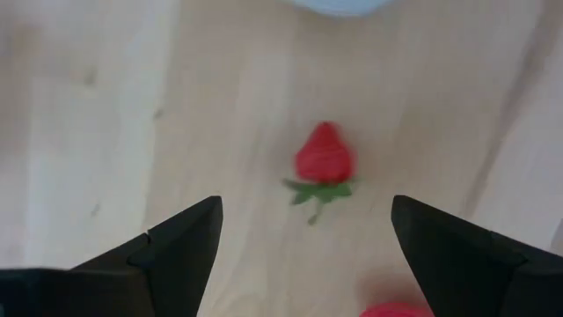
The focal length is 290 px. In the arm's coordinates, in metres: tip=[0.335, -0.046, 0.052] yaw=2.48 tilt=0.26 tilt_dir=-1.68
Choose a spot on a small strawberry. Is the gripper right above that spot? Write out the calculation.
Small strawberry: pixel (325, 158)
Where the gripper would land: (315, 182)
Gap right in the picture ≈ 0.006 m
Gap up in the picture ≈ 0.014 m
Picture right, in the arm's axes = (cos(yaw), sin(yaw)) = (cos(2.48), sin(2.48)) = (-0.789, 0.614)
Picture up, in the arm's axes = (-sin(yaw), cos(yaw)) = (-0.614, -0.789)
Move = gap right × picture right + gap up × picture up = 0.006 × (-0.789, 0.614) + 0.014 × (-0.614, -0.789) = (-0.013, -0.007) m
New position = tip + move = (0.335, -0.046) + (-0.013, -0.007) = (0.322, -0.053) m
Length of the move = √((-0.013)² + (-0.007)²) = 0.015 m
Lined up (within 0.02 m)? 0.015 < 0.02, so yes
